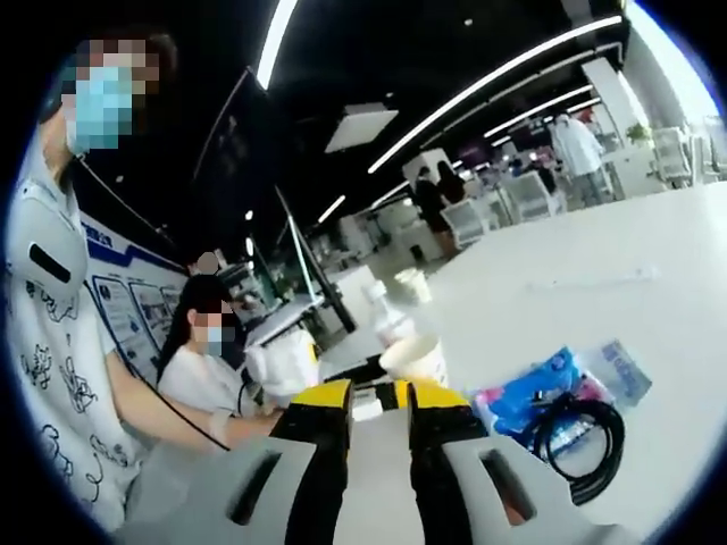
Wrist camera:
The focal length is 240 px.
Q1. How far back is point column 367, row 294 relative to point column 390, row 404, as seen by the camera?
A1. 11.7 cm.

Q2. Between point column 539, row 234 and point column 473, row 145, what's the distance?
A2. 312.2 cm.

Q3. the camera and point column 397, row 212 less than 700 cm apart?
A3. Yep.

Q4. what depth is point column 526, row 251 at
A4. 63.2 cm.

Q5. Measure the straight-line distance from point column 397, row 212 to point column 519, row 101.
A5. 375.6 cm.

Q6. Checking: how far is point column 526, row 251 from point column 367, row 294?
A6. 56.1 cm.

Q7. I want the one farther from the camera, point column 539, row 234 or point column 519, row 101.
A7. Point column 519, row 101.

